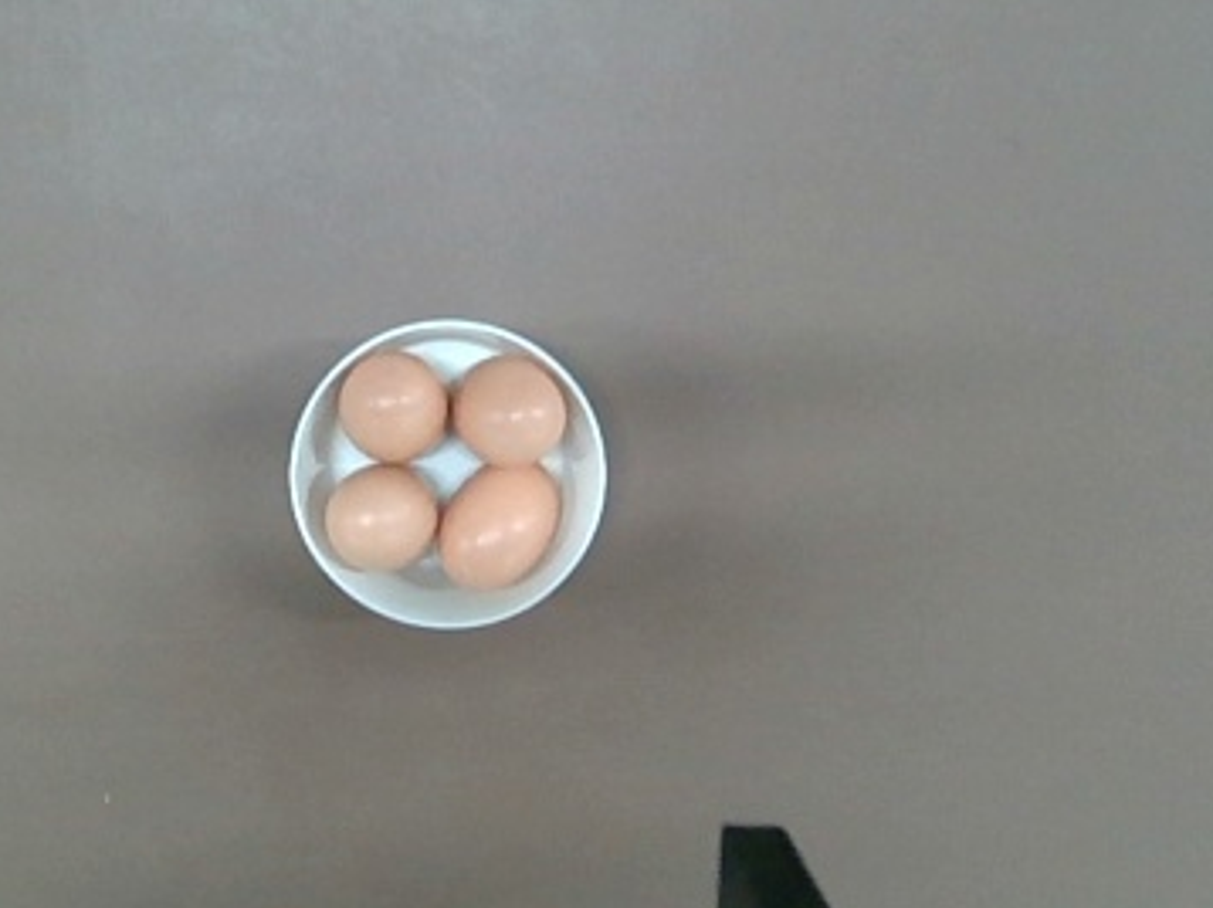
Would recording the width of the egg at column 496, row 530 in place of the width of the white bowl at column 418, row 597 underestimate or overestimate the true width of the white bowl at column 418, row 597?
underestimate
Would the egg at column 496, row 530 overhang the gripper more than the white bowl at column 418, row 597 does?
no
